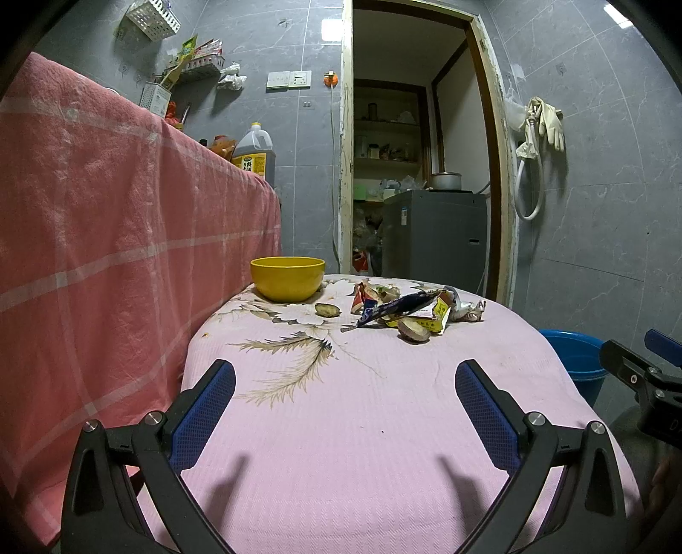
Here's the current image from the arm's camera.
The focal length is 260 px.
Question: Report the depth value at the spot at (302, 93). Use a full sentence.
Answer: The spot at (302, 93) is at a depth of 76.9 cm.

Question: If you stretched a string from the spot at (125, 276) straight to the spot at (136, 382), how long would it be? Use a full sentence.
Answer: As the crow flies, the spot at (125, 276) to the spot at (136, 382) is 8.9 cm.

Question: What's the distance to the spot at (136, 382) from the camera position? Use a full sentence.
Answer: The spot at (136, 382) has a depth from the camera of 15.9 cm.

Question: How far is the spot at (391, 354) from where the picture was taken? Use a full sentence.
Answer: Along the camera's viewing axis, the spot at (391, 354) is 24.1 cm out.

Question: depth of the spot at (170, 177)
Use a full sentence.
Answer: The spot at (170, 177) sits 20.6 cm from the camera.

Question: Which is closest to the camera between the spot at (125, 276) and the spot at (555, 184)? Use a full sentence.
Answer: Checking the spot at (125, 276) against the spot at (555, 184), the one with less depth is the spot at (125, 276).

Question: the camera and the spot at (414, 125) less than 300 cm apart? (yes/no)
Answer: yes

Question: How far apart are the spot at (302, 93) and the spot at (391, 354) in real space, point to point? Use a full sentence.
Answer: The straight-line distance between the spot at (302, 93) and the spot at (391, 354) is 96.4 cm.

